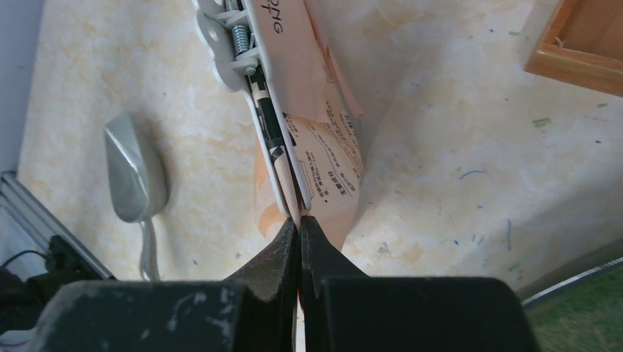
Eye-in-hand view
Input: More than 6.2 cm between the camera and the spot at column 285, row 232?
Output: Yes
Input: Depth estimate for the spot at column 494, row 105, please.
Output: 24.5 cm
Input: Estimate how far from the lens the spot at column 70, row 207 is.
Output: 52.4 cm
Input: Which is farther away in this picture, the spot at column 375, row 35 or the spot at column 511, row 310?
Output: The spot at column 375, row 35
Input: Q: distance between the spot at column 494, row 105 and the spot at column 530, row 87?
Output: 2.6 cm
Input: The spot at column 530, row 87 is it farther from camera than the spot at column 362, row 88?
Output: No
